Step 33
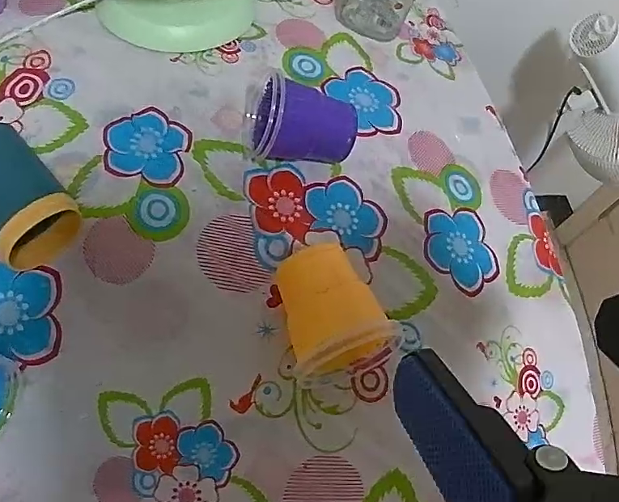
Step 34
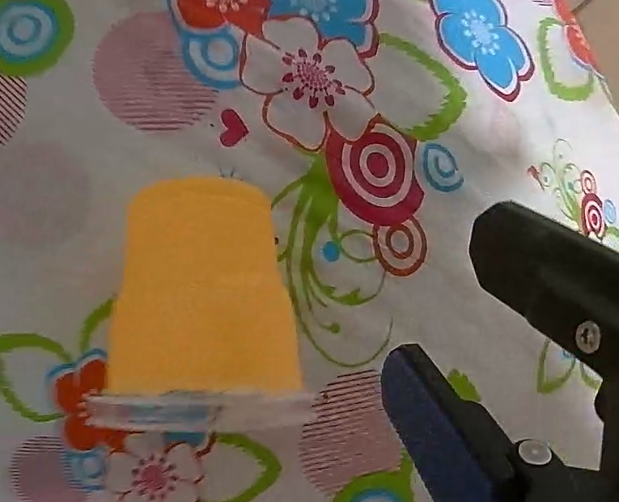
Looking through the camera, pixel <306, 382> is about 21.6 centimetres away.
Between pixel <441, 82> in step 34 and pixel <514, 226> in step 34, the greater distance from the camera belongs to pixel <441, 82> in step 34.
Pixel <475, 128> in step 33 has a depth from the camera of 51.8 centimetres.
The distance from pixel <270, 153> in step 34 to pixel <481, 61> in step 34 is 15.4 centimetres.
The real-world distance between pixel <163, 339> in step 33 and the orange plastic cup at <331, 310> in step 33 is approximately 11.9 centimetres.
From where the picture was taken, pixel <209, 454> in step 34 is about 19.8 centimetres away.
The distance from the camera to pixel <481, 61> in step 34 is 27.8 centimetres.
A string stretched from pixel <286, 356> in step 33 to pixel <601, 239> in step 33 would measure 137.4 centimetres.
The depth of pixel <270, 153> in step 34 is 22.3 centimetres.
